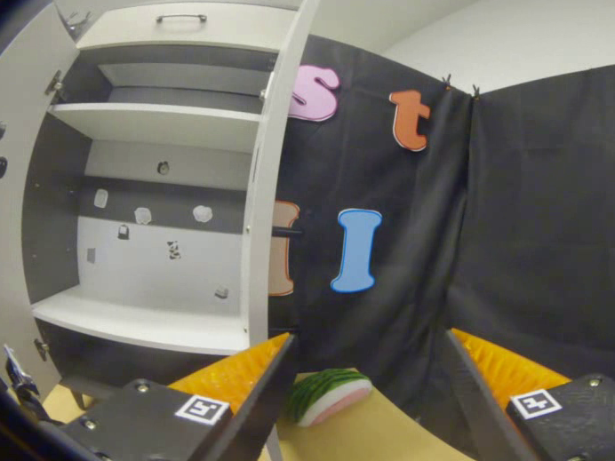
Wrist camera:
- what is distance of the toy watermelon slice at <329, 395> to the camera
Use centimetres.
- Around 81.8 centimetres.
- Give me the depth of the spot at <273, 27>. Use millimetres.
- Around 402 millimetres.
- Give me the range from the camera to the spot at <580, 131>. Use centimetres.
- Around 49.2 centimetres.
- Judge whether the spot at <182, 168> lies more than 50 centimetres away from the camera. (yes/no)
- Yes.
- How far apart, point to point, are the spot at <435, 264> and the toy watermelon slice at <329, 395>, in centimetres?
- Around 66.1 centimetres.
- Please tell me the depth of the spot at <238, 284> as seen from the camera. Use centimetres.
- Around 77.1 centimetres.
